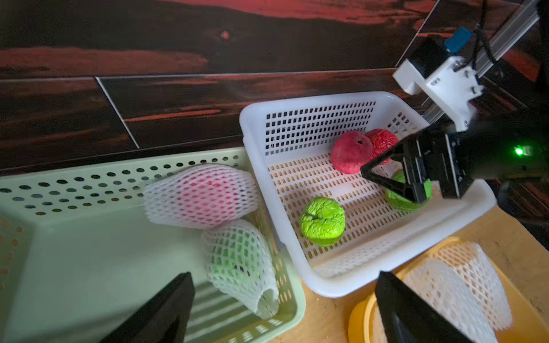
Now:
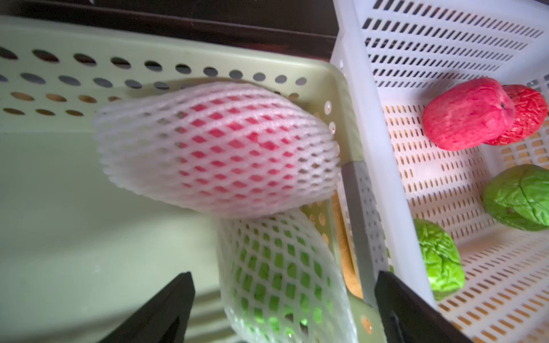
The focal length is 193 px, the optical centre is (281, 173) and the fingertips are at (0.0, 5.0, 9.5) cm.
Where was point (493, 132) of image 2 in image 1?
[361, 157]
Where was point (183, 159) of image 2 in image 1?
[181, 203]
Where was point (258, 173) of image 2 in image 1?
[214, 203]
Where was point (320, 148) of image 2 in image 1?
[245, 186]
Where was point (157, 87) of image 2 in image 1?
[168, 175]
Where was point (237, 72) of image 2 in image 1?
[204, 160]
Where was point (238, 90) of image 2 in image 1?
[203, 167]
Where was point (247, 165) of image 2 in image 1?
[208, 200]
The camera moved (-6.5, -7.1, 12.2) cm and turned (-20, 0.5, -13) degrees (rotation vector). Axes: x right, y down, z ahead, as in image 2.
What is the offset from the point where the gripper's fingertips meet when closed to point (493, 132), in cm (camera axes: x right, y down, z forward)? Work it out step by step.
Same point in image 1: (361, 157)
Lens distortion: small
Corrected for the turn = (361, 157) rotated by (20, -0.5, 13) degrees = (375, 106)
Disparity in x = 375 - 493 = -118 px
Pixels from centre = 375 - 281 = 94 px
Depth = (focal length · move right - pixels from centre · move ahead) / disparity = (193 · (-6.5) - 94 · 12.2) / (-118) = (-1254.5 - 1146.8) / (-118) = -2401.3 / (-118) = 20.4 cm
Right of the camera ≈ 22.5 cm
Down from the camera ≈ -4.1 cm
From the fingertips = (right, down, depth) - fingertips = (22.5, -4.1, 20.4) - (0.0, 5.0, 9.5) = (22.5, -9.1, 10.9) cm
Between the fingers? no
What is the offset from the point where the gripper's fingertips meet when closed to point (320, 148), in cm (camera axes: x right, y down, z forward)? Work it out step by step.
Same point in image 1: (245, 186)
Lens distortion: small
Corrected for the turn = (245, 186) rotated by (20, -0.5, 13) degrees = (247, 108)
Disparity in x = 247 - 320 = -73 px
Pixels from centre = 247 - 281 = -34 px
Depth = (focal length · move right - pixels from centre · move ahead) / disparity = (193 · (-6.5) - (-34) · 12.2) / (-73) = (-1254.5 - (-414.8)) / (-73) = -839.7 / (-73) = 11.5 cm
Right of the camera = (x - centre x) · depth / focal length = (320 - 281) · 11.5 / 193 = 2.3 cm
Down from the camera = (y - centre y) · depth / focal length = (148 - 173) · 11.5 / 193 = -1.5 cm
From the fingertips = (right, down, depth) - fingertips = (2.3, -1.5, 11.5) - (0.0, 5.0, 9.5) = (2.3, -6.5, 2.0) cm
Between the fingers? no
